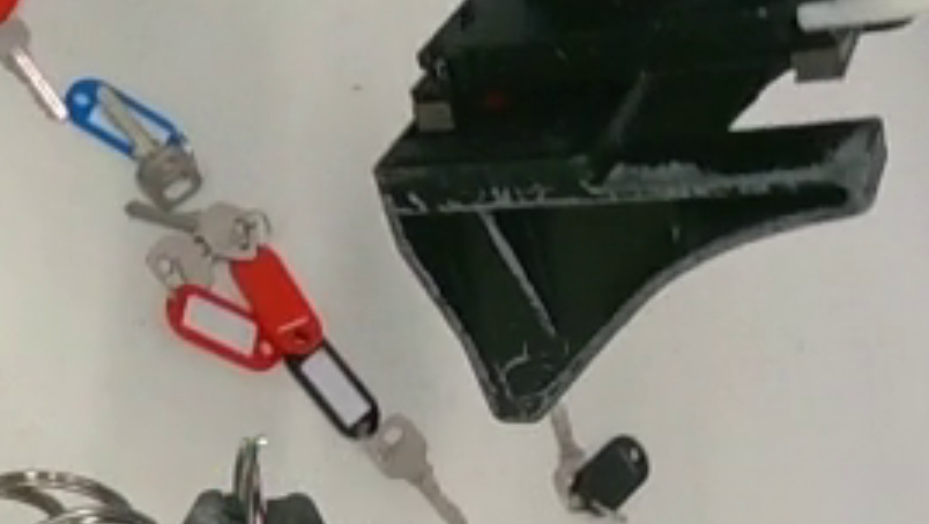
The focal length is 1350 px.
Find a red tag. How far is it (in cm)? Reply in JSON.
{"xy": [279, 303], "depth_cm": 50.9}
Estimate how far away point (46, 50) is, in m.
0.510
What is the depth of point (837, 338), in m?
0.673
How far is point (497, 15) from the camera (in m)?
0.296
